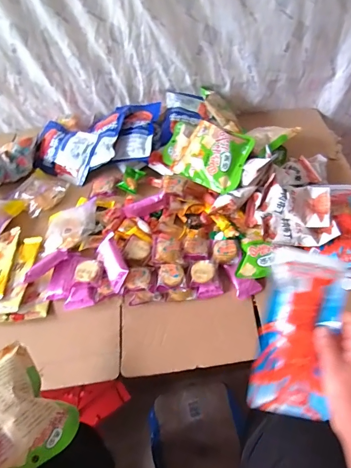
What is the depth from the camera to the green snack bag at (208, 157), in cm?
71.4
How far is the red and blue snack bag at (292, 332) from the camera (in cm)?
43.5
